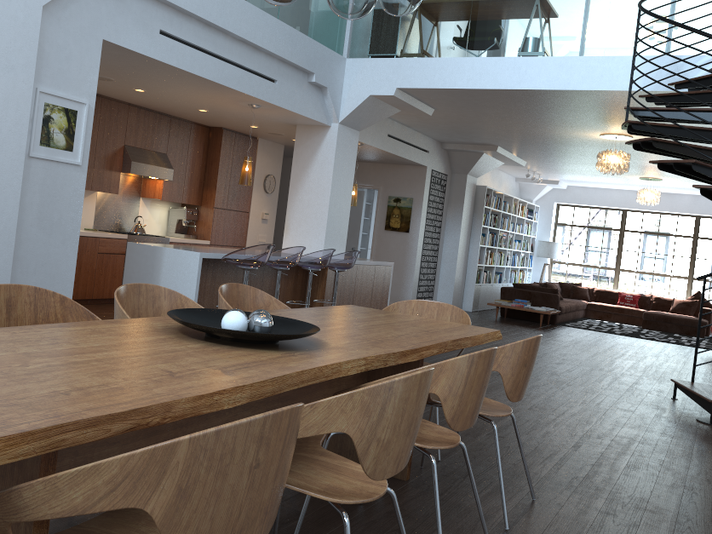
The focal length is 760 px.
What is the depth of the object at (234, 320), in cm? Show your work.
Edge pixels: (221, 321), (248, 321)
Physical size ≈ 10.2 cm
Size in the image = 248 - 221 = 27 px
Depth = focal length × physical size / size in the image = 760 × 10.2 / 27 = 287.1 cm
